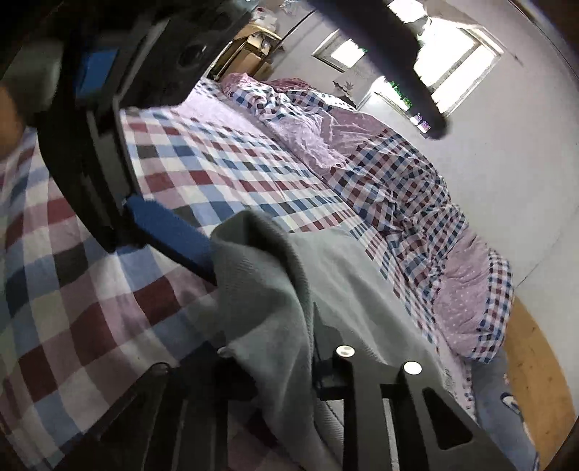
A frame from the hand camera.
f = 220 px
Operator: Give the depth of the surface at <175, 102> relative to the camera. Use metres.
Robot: Close to 0.117 metres.
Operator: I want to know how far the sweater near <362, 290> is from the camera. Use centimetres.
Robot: About 20.3 centimetres.
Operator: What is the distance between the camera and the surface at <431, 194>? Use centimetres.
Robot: Depth: 74.9 centimetres.
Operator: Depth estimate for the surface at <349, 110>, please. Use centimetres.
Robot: Close to 77.2 centimetres.
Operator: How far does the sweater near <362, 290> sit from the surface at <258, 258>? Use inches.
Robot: approx 5.8 inches
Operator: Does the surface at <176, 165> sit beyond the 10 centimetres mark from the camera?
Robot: yep
